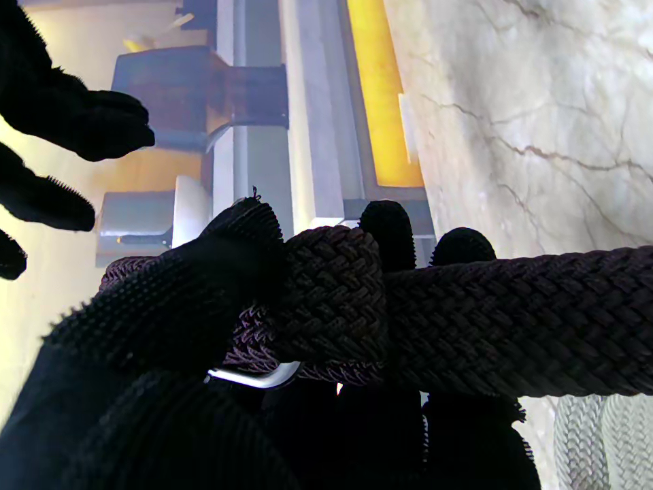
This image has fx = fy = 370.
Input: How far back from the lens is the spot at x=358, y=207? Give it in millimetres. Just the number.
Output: 495
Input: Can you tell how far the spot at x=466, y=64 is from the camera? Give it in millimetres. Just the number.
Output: 376
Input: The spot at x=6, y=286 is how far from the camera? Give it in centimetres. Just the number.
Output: 38.4
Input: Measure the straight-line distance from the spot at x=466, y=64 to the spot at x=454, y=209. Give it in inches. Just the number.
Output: 5.7
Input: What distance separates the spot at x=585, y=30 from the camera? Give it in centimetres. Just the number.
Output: 22.6
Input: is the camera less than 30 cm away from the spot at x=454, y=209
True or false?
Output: False
